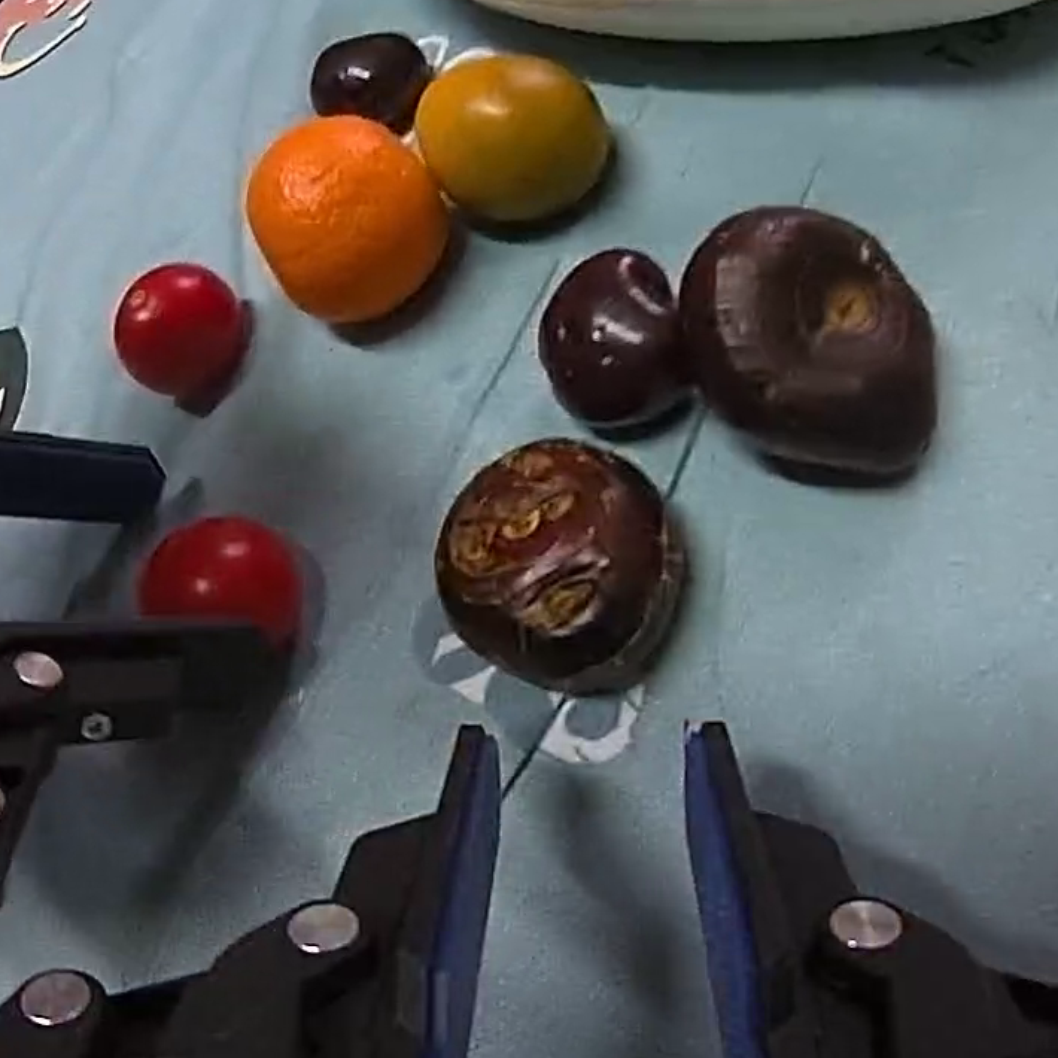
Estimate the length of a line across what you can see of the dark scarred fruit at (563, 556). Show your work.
Actual span ≈ 3.8 cm
Edges: (512, 675), (608, 454)
Span in pixels = √((608 − 512)² + (675 − 454)²) = 241 px
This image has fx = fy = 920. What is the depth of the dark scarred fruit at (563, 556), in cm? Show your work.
Depth = focal length × actual span / span in pixels = 920 × 3.8 / 241 = 14.5 cm
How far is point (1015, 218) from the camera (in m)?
0.164
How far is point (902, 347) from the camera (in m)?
0.141
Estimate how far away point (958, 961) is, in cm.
6.8
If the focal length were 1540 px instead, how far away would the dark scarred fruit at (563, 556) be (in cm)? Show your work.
Depth = focal length × actual span / span in pixels = 1540 × 3.8 / 241 = 24.3 cm
